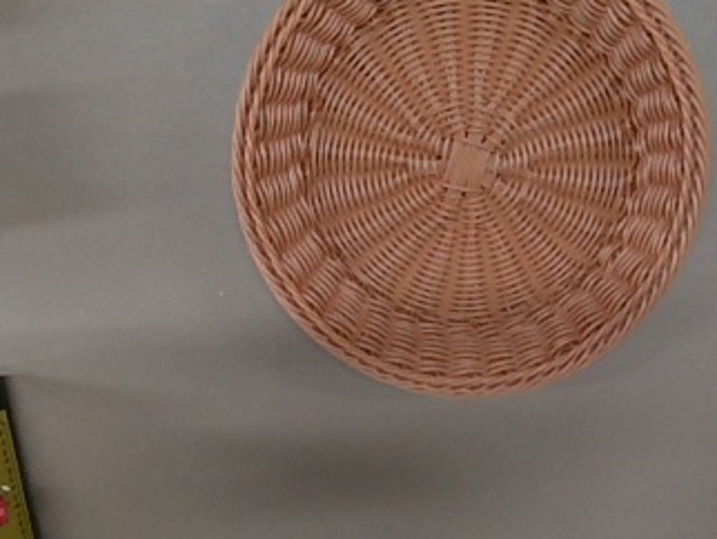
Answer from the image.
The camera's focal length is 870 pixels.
[request] depth of the basket near [470, 145]
[reply] 58.4cm
[request] How far is the basket near [470, 145] to the spot at pixel [295, 520]?
[reply] 31.1cm
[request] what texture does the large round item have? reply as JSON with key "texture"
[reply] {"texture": "woven"}
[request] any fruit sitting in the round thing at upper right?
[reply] No, it's empty.
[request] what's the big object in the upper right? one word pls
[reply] Basket
[request] how far away is the spot at pixel [112, 404] from the camera in this shot
[reply] 65.7cm
